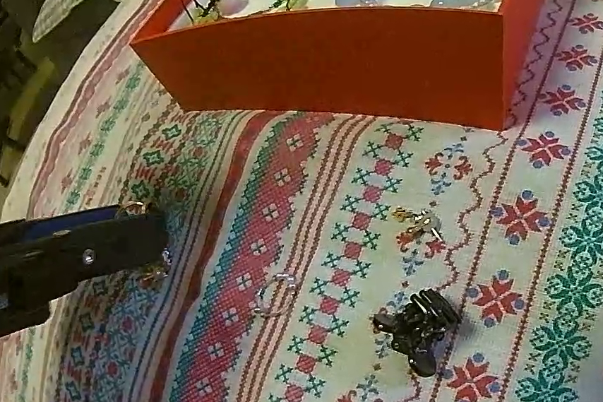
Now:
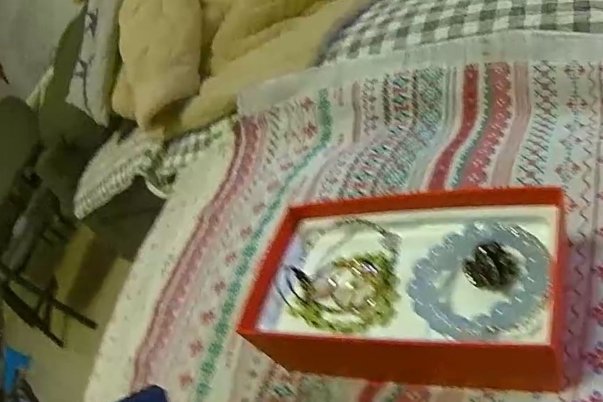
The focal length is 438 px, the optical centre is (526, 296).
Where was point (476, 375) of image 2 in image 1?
[393, 81]
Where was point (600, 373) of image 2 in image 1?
[559, 115]
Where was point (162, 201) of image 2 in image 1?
[117, 4]
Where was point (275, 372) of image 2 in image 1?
[168, 113]
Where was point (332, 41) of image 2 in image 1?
out of view
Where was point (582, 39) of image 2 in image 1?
out of view
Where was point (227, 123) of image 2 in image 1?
out of view
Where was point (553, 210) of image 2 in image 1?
out of view
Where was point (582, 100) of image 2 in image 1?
out of view
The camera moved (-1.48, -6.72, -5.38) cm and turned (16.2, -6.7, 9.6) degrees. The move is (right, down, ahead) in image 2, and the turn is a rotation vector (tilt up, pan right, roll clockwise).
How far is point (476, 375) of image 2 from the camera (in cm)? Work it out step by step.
Same point in image 1: (393, 81)
Lens distortion: too large to triangulate
Depth by eye ≈ 21.5 cm
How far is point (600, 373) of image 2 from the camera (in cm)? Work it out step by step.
Same point in image 1: (559, 115)
Lens distortion: too large to triangulate
Depth by eye ≈ 22.7 cm
